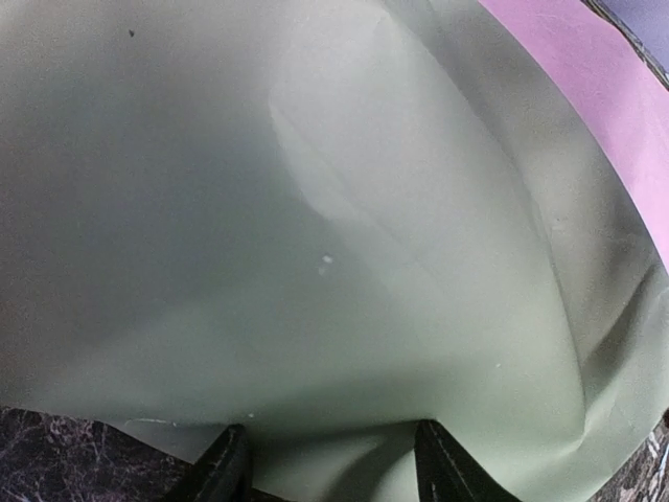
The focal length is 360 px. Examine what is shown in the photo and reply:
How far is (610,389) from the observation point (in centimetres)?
11.5

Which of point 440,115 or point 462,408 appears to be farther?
point 440,115

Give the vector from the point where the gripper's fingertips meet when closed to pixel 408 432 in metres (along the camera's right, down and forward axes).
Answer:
(0.023, 0.000, 0.005)

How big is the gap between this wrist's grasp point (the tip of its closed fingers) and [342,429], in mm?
5

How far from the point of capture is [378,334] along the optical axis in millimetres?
102

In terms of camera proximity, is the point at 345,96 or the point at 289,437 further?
the point at 345,96

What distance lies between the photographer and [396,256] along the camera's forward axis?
10.9cm

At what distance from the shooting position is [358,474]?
0.09 metres

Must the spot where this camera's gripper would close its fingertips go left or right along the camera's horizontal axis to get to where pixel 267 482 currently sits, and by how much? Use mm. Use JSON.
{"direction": "left", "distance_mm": 20}

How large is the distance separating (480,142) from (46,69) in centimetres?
18.1

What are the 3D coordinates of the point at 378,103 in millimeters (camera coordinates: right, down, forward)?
(20, -55, 124)

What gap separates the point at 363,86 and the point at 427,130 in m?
0.03

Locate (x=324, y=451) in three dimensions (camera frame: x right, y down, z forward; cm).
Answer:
(0.0, 5.8, 9.3)

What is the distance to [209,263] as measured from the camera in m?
0.10

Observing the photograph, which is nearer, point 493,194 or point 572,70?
point 493,194

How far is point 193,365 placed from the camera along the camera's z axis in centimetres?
9.2

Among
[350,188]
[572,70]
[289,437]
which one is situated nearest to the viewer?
[289,437]

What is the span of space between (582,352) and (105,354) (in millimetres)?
173

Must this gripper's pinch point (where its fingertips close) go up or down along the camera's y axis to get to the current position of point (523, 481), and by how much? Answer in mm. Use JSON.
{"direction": "down", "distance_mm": 30}

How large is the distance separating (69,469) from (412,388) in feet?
0.37

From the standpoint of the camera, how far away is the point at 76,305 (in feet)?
0.29

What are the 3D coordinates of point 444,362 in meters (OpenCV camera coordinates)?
(0.037, 0.034, 0.103)

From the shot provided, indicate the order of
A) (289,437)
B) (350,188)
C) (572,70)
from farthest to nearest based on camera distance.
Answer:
(572,70) → (350,188) → (289,437)

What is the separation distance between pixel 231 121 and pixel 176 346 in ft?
0.24

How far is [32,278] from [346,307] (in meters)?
0.10

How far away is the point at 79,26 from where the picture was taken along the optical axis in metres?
0.10

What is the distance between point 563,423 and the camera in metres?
0.11
